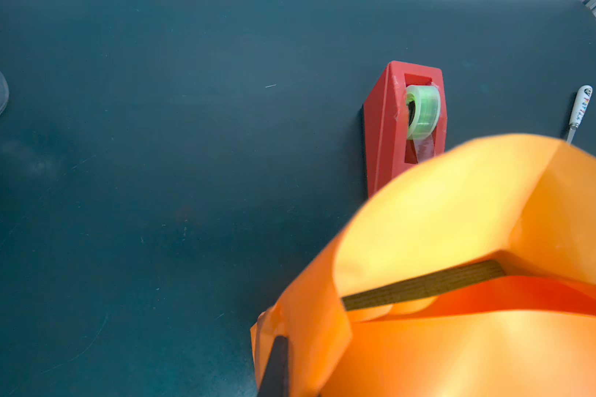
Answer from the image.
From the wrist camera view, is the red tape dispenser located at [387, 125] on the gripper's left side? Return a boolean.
false
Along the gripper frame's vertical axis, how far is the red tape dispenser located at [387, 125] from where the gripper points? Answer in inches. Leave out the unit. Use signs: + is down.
-2.0
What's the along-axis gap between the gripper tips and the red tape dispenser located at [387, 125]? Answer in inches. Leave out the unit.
7.7
